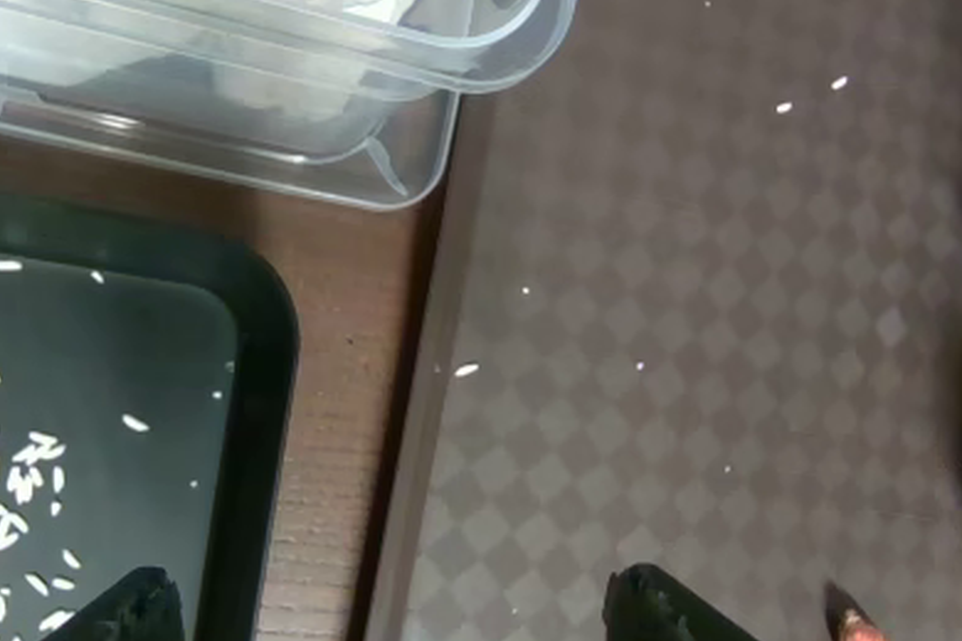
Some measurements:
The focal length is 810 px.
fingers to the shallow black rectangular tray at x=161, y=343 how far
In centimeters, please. 13.8 cm
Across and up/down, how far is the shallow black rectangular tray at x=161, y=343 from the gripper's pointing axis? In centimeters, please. left 6.1 cm and down 2.8 cm
